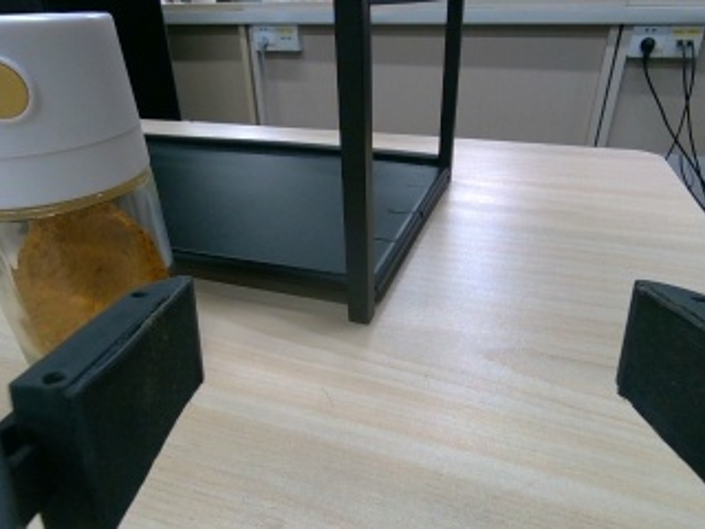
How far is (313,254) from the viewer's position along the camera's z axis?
0.340 meters

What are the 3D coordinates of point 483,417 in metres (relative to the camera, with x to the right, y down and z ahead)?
(0.059, 0.069, 0.215)

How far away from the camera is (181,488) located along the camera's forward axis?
18.9 centimetres

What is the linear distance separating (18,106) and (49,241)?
46mm

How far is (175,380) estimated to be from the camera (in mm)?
86

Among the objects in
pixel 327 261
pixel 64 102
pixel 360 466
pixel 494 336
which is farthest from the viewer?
pixel 327 261

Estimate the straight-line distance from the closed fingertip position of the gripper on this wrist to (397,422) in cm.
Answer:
12.2

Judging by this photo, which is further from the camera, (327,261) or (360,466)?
(327,261)

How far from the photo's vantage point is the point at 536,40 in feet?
4.414

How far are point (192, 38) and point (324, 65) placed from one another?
1.639 feet

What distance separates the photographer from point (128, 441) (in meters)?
0.071

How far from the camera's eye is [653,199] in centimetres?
42.9

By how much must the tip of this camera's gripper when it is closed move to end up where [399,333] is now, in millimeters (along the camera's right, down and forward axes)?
(15, 33, 158)

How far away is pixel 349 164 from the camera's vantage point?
0.795 ft

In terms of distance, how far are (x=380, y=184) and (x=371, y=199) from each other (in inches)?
7.05

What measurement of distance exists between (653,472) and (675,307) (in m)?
0.144

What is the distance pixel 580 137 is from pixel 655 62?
0.266 metres

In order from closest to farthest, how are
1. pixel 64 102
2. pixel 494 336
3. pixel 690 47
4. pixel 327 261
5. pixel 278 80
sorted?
pixel 64 102
pixel 494 336
pixel 327 261
pixel 690 47
pixel 278 80

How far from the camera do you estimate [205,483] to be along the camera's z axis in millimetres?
190

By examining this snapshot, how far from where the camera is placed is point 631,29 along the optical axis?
126.7cm

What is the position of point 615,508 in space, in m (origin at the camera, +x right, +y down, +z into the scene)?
(0.098, 0.091, 0.175)

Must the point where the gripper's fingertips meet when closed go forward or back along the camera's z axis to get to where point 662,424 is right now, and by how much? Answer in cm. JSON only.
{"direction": "back", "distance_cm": 2.6}

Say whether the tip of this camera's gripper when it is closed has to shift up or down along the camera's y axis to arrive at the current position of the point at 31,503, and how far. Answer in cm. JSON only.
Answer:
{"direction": "down", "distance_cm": 2.3}

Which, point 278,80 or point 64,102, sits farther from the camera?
point 278,80

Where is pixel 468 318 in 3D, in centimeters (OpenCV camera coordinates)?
(6.8, 3.2, 28.2)

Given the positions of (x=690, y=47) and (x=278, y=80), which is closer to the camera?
(x=690, y=47)

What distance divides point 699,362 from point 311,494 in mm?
149
